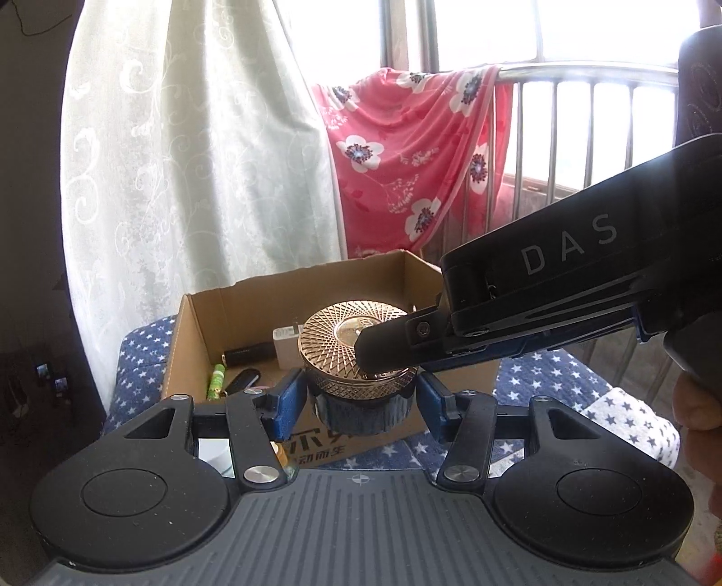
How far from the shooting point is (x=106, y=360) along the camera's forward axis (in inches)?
15.45

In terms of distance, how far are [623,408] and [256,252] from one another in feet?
3.619

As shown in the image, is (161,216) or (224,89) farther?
(224,89)

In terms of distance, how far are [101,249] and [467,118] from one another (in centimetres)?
123.0

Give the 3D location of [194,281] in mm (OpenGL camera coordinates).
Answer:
(-512, 53, -944)

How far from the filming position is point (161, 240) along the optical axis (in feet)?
1.934

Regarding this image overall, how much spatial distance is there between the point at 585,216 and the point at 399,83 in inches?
66.25

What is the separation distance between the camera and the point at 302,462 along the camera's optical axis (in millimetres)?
273

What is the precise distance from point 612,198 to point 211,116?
0.989 metres

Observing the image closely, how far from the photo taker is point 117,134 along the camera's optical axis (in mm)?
403

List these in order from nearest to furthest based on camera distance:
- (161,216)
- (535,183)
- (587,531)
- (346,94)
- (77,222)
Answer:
(587,531) < (77,222) < (161,216) < (535,183) < (346,94)

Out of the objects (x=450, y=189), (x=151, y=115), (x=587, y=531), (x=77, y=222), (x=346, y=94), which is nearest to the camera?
(x=587, y=531)

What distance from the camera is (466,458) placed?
67 millimetres

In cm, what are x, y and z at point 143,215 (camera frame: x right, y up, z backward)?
(-40.8, 15.4, -52.2)

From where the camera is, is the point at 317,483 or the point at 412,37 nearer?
the point at 317,483

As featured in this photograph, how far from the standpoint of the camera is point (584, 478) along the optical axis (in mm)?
52

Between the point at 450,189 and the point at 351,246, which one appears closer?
the point at 450,189

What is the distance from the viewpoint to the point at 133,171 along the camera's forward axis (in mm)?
469

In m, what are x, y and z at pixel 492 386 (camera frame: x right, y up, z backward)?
(0.137, -0.093, -0.328)

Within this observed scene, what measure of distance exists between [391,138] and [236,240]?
2.804ft

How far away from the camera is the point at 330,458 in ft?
0.932

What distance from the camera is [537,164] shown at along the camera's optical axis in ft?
3.284

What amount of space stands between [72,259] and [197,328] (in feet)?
0.629
